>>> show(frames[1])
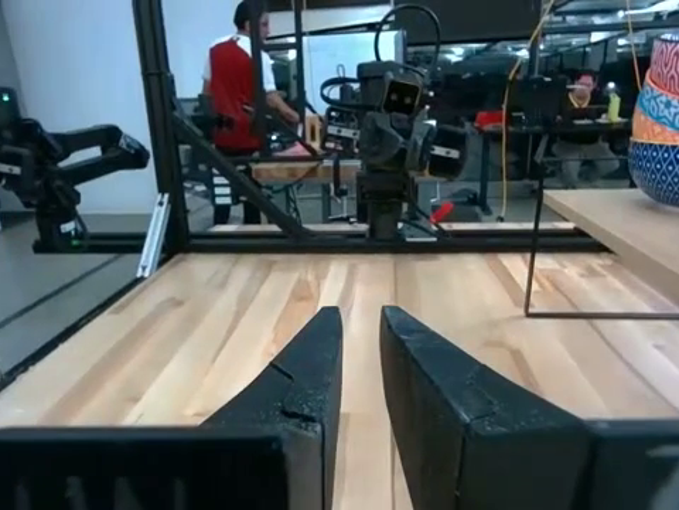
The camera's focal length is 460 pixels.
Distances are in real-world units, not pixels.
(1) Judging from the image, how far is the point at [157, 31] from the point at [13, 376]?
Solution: 51.9cm
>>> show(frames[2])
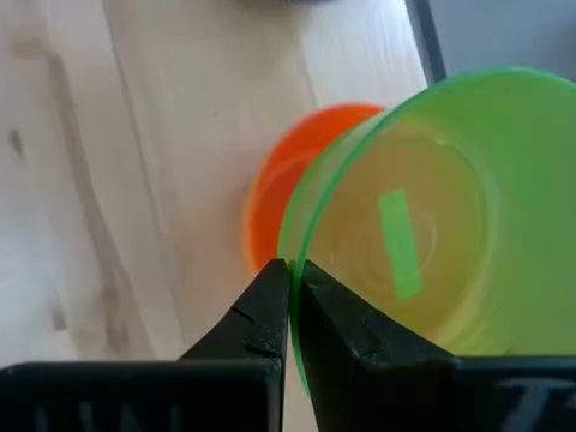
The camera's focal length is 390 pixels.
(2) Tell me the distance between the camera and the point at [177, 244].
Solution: 19.3cm
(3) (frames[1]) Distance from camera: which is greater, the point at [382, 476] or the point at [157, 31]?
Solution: the point at [157, 31]
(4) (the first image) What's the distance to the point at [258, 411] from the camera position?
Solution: 6.1cm
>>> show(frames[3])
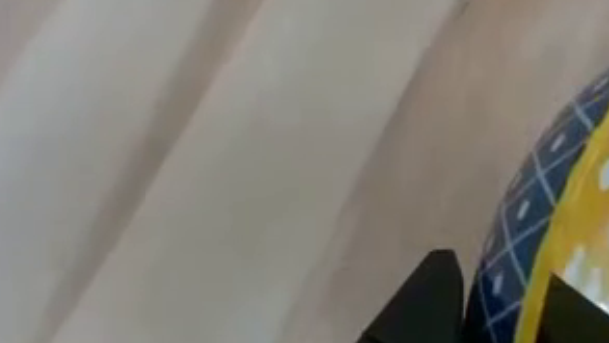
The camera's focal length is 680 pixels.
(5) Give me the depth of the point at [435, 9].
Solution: 16.4cm
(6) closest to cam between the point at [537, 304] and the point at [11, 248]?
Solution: the point at [537, 304]
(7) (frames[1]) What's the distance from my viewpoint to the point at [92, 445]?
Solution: 3.4cm
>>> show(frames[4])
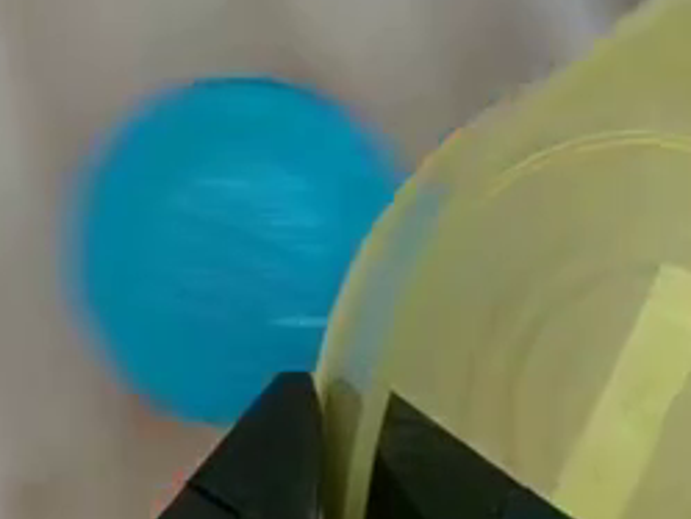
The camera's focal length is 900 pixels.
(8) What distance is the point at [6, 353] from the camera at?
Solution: 31.9cm
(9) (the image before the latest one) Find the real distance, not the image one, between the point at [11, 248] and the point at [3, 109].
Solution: 3.3cm
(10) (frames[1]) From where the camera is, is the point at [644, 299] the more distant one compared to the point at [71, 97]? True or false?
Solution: false
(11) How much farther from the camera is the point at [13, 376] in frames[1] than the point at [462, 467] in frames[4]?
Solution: 35.6cm
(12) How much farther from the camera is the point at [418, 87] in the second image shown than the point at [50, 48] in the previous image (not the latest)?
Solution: 9.2cm
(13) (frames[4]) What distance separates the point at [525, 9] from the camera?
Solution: 40.8cm
